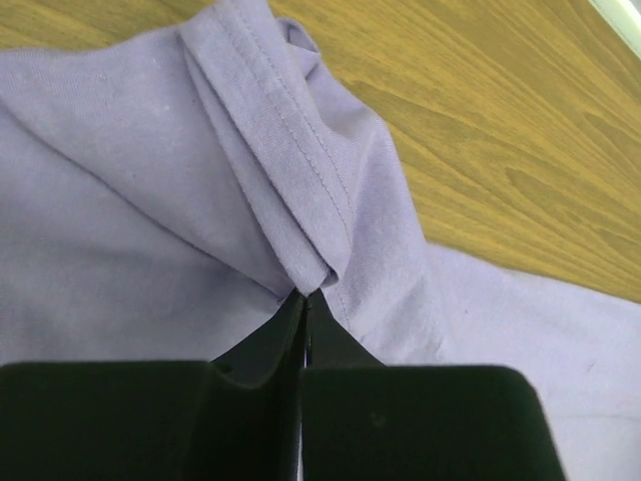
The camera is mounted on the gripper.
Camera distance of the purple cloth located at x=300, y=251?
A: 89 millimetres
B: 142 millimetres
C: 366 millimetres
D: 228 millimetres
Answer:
B
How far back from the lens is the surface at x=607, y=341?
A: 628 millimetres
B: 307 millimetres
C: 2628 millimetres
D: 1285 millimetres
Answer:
B
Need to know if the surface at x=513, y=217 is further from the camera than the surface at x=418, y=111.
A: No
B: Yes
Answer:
B
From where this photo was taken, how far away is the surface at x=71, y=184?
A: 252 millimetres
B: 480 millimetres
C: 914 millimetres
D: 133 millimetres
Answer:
D
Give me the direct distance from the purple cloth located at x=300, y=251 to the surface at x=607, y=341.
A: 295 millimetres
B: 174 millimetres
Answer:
A
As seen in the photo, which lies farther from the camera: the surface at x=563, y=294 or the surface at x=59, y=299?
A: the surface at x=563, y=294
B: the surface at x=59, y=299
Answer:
A
